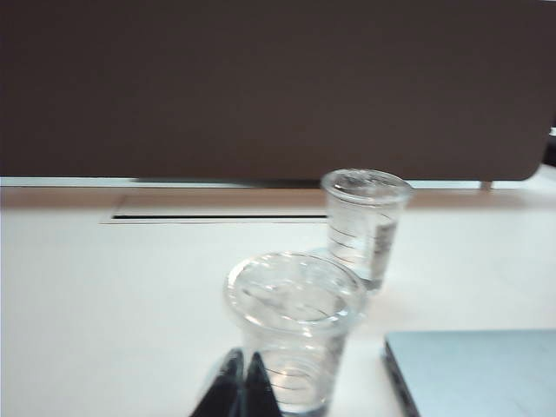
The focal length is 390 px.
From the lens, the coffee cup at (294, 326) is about 23.2 cm away.
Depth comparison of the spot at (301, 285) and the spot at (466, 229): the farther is the spot at (466, 229).
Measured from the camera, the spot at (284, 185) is 76.7 cm away.
